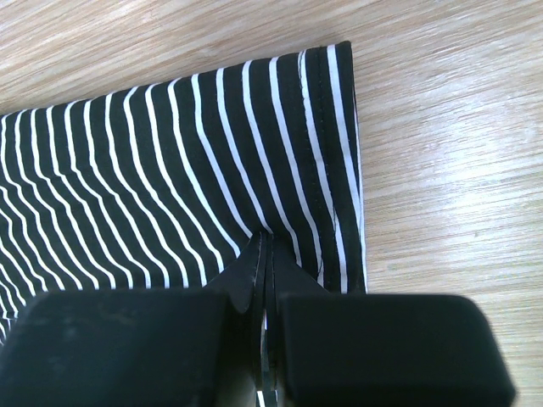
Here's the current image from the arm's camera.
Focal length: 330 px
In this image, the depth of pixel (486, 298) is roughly 140 millimeters.
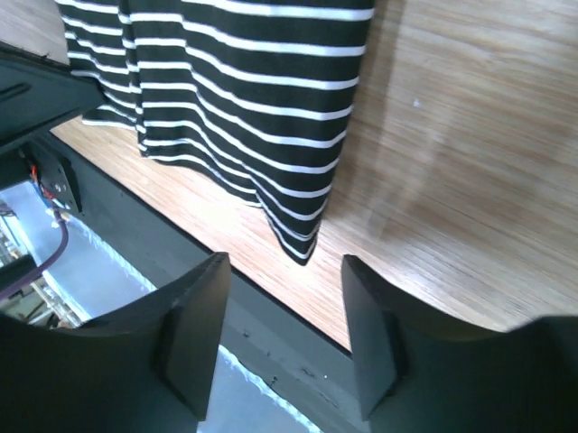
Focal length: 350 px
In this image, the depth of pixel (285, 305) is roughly 227 millimeters.
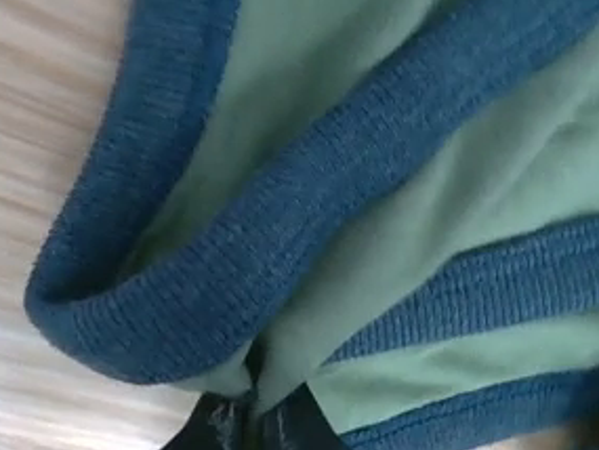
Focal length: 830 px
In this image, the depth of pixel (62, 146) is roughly 120 millimeters.
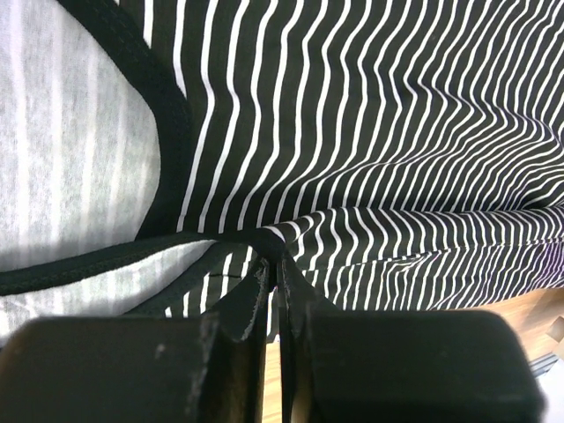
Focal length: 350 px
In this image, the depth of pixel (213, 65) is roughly 122 millimeters.
